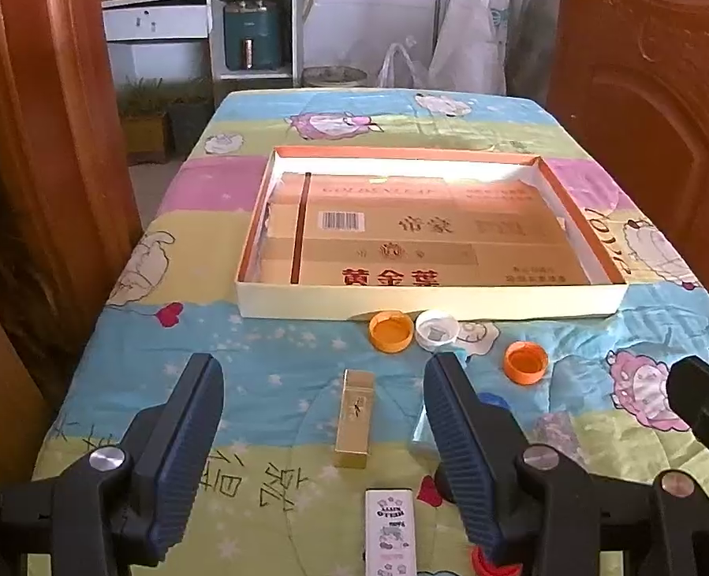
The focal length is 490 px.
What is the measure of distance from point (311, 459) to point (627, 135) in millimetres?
921

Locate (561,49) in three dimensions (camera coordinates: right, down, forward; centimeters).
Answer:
(54.7, -59.9, 105.7)

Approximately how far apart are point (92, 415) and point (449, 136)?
538 millimetres

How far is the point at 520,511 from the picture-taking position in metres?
0.073

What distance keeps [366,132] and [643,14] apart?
644 mm

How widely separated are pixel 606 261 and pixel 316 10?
78.51 inches

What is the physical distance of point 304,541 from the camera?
22.6cm

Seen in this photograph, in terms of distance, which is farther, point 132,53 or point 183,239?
point 132,53

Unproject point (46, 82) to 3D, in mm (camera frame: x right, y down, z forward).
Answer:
(-205, -133, 254)

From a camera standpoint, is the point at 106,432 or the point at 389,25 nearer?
the point at 106,432

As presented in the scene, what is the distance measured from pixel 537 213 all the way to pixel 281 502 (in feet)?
1.208

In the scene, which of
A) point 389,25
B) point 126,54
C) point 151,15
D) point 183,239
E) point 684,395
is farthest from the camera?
point 389,25

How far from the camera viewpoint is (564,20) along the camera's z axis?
3.323ft

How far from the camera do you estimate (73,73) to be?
27.6cm

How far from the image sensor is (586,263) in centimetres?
40.2

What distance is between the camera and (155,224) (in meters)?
0.432

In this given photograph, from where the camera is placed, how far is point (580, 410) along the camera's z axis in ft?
0.949

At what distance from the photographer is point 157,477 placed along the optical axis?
0.075m

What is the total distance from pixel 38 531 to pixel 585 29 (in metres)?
1.236

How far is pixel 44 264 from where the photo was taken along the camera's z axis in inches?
11.48

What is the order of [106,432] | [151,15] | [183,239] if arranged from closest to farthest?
[106,432] → [183,239] → [151,15]

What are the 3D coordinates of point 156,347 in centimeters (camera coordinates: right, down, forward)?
(-13.8, 4.4, 31.9)

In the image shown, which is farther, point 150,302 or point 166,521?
point 150,302
